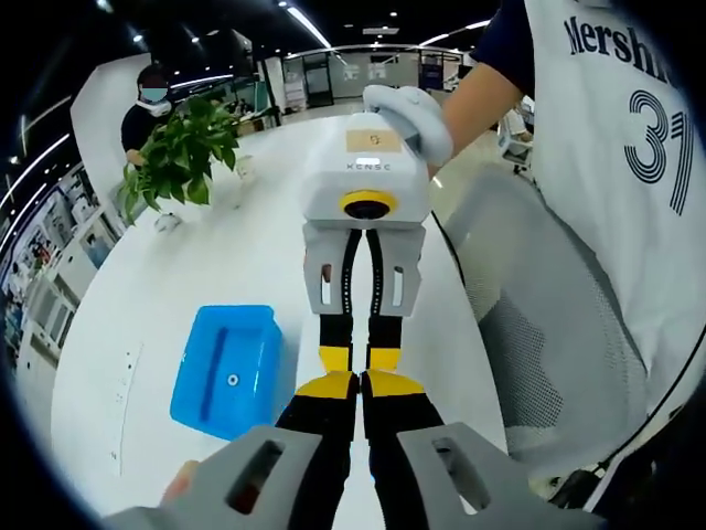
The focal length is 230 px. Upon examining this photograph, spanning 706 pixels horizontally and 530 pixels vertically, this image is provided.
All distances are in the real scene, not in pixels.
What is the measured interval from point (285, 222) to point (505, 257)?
424mm

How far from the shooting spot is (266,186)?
2.055ft

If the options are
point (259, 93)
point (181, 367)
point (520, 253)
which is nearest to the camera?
point (181, 367)

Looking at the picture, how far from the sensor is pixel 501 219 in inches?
11.77

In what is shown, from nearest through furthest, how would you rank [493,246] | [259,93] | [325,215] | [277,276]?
1. [325,215]
2. [493,246]
3. [277,276]
4. [259,93]

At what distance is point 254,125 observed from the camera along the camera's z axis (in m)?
2.18

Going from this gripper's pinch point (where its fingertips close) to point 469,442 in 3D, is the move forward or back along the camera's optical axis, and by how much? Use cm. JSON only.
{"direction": "back", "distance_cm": 7.1}

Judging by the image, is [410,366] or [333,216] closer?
[333,216]

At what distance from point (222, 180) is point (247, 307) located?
711mm

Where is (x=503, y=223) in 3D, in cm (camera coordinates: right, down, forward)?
(22.0, -6.2, 29.6)

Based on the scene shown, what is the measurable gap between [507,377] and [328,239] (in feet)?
1.02

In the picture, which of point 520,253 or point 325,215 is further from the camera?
point 520,253

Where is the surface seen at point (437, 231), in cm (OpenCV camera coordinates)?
(15.0, -6.3, 41.3)

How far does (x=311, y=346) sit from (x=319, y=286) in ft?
0.52

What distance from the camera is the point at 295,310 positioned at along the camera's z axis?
32.0cm

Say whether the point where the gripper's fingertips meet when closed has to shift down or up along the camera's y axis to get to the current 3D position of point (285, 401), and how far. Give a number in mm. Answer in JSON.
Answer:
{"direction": "down", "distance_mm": 101}

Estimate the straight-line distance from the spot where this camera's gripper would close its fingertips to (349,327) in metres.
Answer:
0.04

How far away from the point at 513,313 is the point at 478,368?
0.10 m

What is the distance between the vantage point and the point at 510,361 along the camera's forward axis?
0.845 feet

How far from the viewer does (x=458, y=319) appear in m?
0.28

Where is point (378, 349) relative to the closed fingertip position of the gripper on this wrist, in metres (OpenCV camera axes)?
(0.011, -0.003, 0.029)

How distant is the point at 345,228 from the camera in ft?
0.50

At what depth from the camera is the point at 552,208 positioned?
0.709ft

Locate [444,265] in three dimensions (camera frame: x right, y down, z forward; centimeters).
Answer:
(13.9, 0.1, 35.4)

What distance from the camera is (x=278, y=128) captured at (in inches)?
51.89

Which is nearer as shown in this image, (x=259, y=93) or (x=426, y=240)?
(x=426, y=240)

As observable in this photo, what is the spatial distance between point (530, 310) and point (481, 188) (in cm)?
20.6
